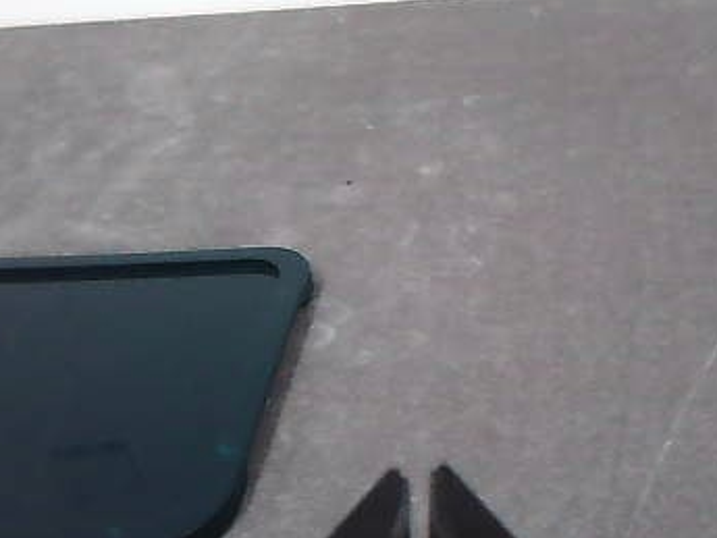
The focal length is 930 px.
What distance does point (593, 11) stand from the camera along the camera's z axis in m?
0.63

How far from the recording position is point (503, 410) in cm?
30.8

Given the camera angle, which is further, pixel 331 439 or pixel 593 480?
pixel 331 439

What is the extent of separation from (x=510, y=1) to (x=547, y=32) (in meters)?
0.07

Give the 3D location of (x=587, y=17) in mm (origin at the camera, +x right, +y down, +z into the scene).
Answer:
(153, -168, 621)

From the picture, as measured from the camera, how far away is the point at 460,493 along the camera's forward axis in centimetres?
11.1

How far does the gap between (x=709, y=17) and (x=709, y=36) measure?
36 mm

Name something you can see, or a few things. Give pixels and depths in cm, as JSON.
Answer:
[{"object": "flat dark teal rounded-corner tray", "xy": [3, 401], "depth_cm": 34.4}]

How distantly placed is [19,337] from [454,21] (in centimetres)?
38.6

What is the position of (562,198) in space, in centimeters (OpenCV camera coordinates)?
(9.3, -3.2, 42.1)

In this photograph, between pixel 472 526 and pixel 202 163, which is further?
pixel 202 163

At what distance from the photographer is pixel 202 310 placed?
37.7cm

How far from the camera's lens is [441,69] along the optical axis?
57.4 cm

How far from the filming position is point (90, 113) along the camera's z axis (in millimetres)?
576

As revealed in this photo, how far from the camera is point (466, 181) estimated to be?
44.6cm

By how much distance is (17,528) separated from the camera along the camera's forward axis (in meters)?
0.29

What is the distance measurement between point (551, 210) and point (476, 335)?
95mm
